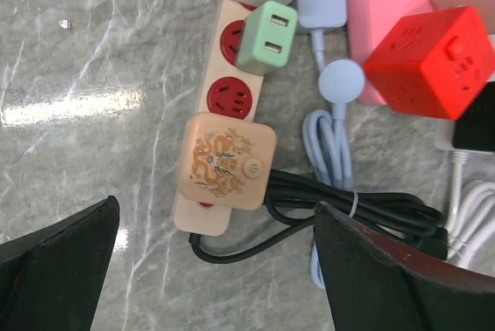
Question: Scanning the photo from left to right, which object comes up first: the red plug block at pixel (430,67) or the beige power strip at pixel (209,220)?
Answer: The beige power strip

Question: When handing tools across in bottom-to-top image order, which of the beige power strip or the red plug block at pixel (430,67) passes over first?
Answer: The beige power strip

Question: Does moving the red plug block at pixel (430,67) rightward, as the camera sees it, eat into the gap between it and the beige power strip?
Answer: No

